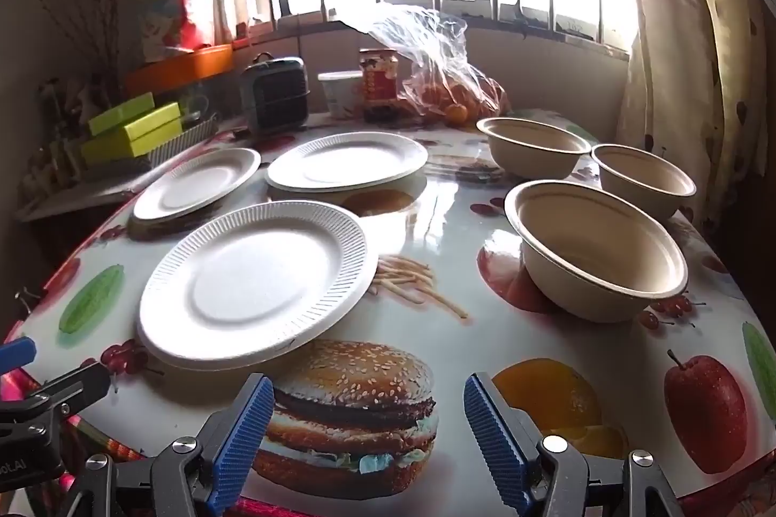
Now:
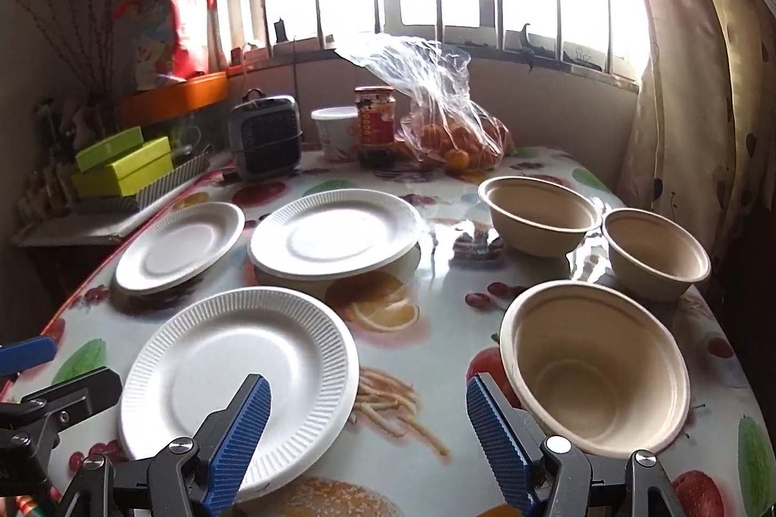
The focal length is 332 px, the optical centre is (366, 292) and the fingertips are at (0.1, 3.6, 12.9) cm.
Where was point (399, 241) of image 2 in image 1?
[407, 164]
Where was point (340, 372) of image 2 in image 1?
[359, 256]
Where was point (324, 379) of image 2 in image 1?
[345, 260]
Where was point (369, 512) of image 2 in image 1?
[395, 368]
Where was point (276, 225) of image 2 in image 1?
[291, 160]
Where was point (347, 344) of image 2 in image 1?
[366, 231]
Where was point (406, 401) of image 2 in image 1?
[424, 277]
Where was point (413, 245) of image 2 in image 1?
[420, 167]
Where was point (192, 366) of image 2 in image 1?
[213, 268]
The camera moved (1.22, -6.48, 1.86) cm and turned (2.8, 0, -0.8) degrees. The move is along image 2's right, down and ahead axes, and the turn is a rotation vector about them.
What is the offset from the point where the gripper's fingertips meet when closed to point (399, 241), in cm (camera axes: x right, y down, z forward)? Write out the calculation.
In image 1: (407, 164)
Lens distortion: too large to triangulate
Depth ≈ 30.7 cm
Right of the camera = (x − centre x) × depth / focal length = (399 − 366) × 30.7 / 332 = 3.1 cm
Down from the camera = (y − centre y) × depth / focal length = (241 − 292) × 30.7 / 332 = -4.7 cm
From the fingertips = (right, down, depth) − fingertips = (3.1, -4.7, 30.7) − (0.1, 3.6, 12.9) = (3.0, -8.3, 17.8) cm
Is that point where the fingertips would close? no
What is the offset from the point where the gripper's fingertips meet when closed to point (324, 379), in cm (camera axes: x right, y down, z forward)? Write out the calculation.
In image 1: (345, 260)
Lens distortion: small
Corrected for the turn = (345, 260) rotated by (-2.8, 0, 0.8) degrees = (345, 276)
Shift in y = 276 − 379 = -103 px
Pixels from centre = 276 − 292 = -16 px
Depth = (focal length × move down − pixels from centre × move ahead) / shift = (332 × (-6.48) − (-16) × 1.86) / (-103) = (-2151.36 − (-29.76)) / (-103) = -2121.6 / (-103) = 20.6 cm
Right of the camera ≈ -2.7 cm
Down from the camera ≈ 5.6 cm
From the fingertips = (right, down, depth) − fingertips = (-2.7, 5.6, 20.6) − (0.1, 3.6, 12.9) = (-2.8, 2.0, 7.7) cm
Is that point where the fingertips would close? no
